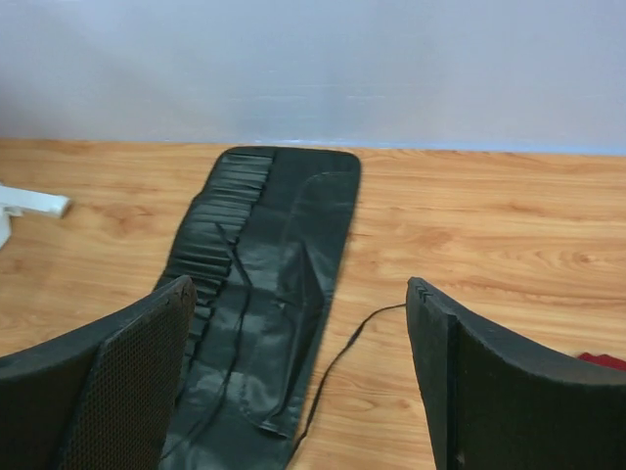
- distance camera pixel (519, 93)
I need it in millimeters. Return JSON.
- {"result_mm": 472}
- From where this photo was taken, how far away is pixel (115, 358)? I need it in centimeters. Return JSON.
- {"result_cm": 8.9}
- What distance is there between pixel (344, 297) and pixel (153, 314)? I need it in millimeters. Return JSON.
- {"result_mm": 386}
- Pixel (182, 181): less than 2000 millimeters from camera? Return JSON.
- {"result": true}
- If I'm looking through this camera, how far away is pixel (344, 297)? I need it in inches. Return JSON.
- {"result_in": 19.0}
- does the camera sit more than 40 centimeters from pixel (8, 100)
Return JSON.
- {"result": true}
